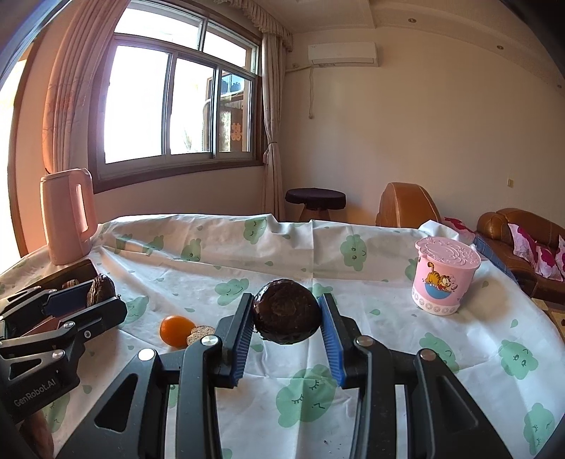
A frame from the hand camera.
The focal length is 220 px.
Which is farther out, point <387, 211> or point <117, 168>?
Point <387, 211>.
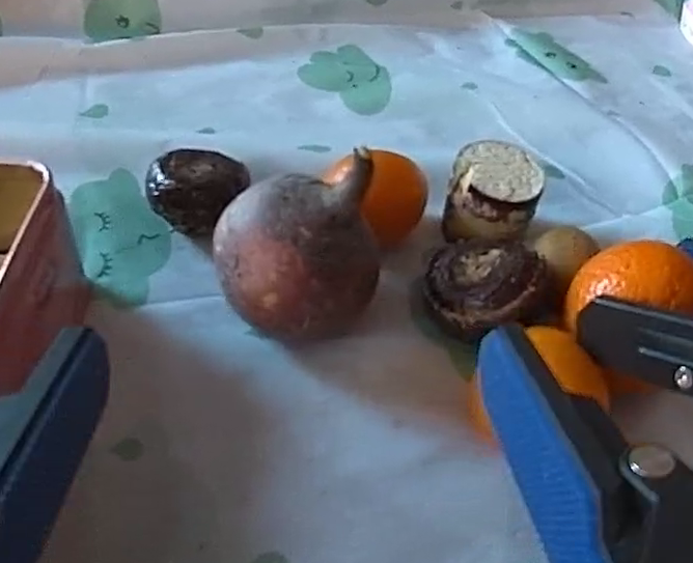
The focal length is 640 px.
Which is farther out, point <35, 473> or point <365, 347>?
Point <365, 347>.
